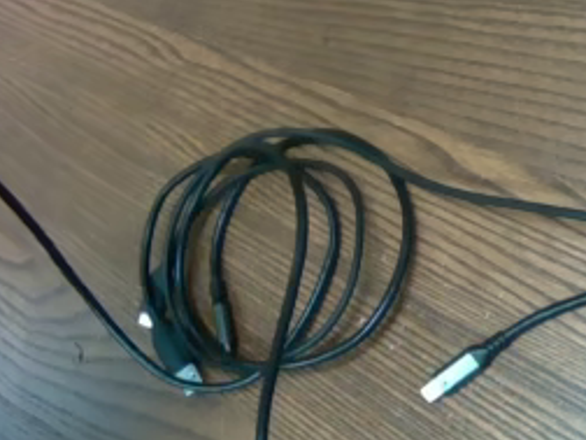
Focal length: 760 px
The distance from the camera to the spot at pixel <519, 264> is 0.305 meters.
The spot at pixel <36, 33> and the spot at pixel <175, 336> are 0.270 meters apart.
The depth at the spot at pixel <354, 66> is 0.385 meters.
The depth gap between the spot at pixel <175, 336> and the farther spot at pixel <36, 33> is 0.160 meters.
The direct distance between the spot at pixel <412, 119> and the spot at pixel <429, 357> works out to 0.112 meters.
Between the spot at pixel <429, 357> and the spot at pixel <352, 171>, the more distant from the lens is the spot at pixel <352, 171>.
